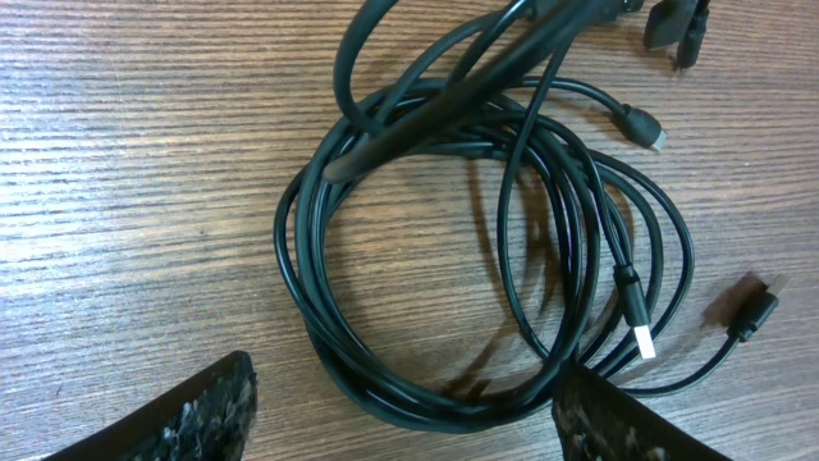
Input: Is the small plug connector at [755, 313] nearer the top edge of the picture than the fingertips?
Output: yes
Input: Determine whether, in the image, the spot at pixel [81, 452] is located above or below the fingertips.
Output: below
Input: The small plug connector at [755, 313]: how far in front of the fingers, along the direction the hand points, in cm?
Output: 7.0
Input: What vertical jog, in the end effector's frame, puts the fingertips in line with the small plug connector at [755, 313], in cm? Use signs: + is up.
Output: -3.4
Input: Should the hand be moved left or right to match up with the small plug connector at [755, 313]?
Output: right
